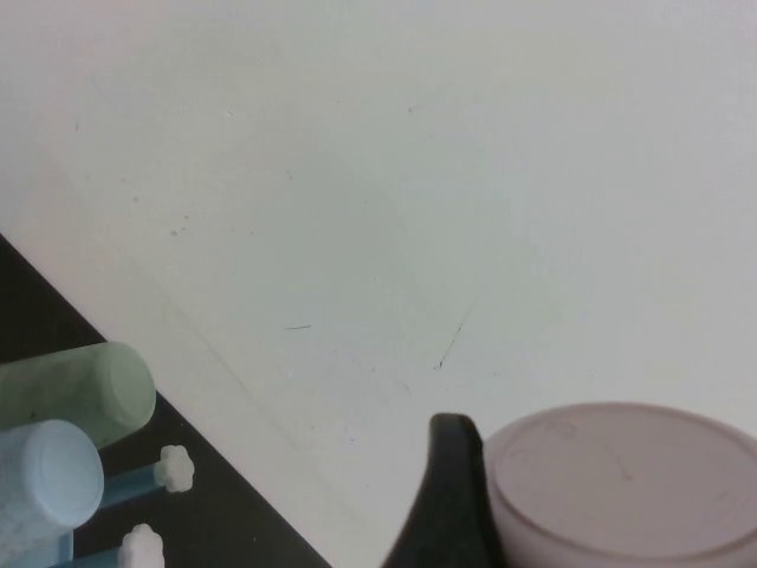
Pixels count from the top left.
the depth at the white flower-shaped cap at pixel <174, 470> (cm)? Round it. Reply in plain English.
The distance between the lens and the white flower-shaped cap at pixel <174, 470> is 37 centimeters.
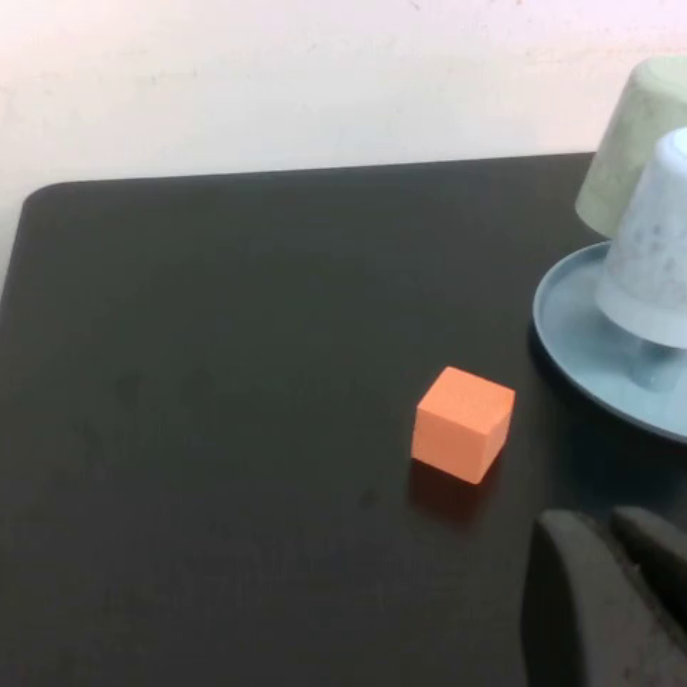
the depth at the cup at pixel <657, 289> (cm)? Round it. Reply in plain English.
The distance between the lens and the cup at pixel <657, 289> is 40 centimeters.
